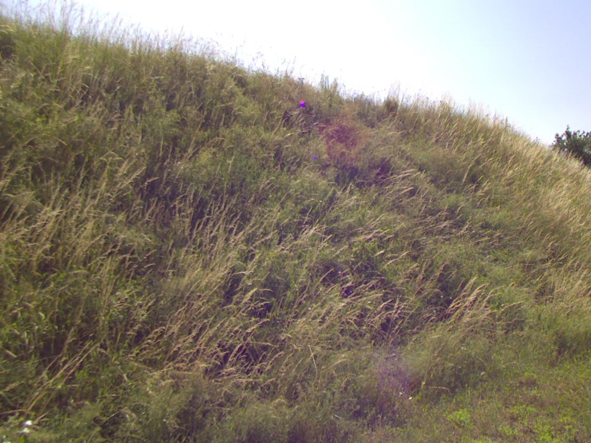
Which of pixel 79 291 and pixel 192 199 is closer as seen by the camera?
pixel 79 291

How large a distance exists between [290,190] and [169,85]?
2.19 m

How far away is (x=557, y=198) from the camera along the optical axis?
13.2 meters

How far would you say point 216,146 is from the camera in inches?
339

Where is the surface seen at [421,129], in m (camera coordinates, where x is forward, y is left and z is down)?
(13.32, -3.10, -2.17)

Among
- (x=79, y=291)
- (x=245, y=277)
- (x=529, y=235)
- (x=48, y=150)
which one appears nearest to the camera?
(x=79, y=291)

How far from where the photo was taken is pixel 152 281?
5491mm

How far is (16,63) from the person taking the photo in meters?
7.82

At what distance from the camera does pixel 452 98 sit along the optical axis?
1845 centimetres

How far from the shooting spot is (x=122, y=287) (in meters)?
5.15

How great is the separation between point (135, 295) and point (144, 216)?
1029 millimetres

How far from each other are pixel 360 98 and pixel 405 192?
418 centimetres

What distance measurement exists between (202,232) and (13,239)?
1.92 m

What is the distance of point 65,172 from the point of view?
6.60m

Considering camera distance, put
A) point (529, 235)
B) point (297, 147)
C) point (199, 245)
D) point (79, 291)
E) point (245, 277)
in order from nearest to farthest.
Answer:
point (79, 291)
point (199, 245)
point (245, 277)
point (297, 147)
point (529, 235)

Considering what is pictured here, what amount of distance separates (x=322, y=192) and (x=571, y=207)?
8623 millimetres

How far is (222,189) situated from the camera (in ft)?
24.8

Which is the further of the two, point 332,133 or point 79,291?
point 332,133

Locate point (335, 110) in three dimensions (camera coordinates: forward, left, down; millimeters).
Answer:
(11085, -822, -2172)

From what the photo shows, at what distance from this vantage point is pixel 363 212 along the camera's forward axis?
7.76 metres

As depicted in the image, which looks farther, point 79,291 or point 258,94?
point 258,94

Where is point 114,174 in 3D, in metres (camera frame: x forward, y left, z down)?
(6.62, 2.12, -0.54)

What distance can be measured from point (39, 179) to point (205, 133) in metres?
3.01
